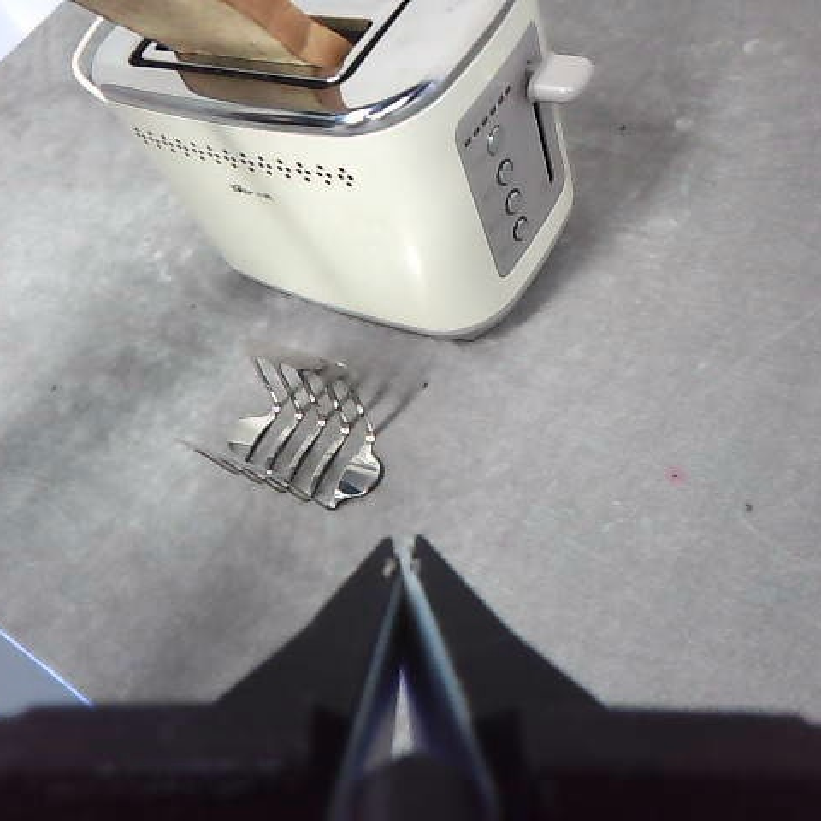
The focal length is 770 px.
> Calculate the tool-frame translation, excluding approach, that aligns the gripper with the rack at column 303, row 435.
left: 0.064m; down: 0.121m
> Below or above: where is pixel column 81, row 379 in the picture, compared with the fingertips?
above
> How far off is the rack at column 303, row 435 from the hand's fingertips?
approximately 0.370m
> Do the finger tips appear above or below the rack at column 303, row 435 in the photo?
below
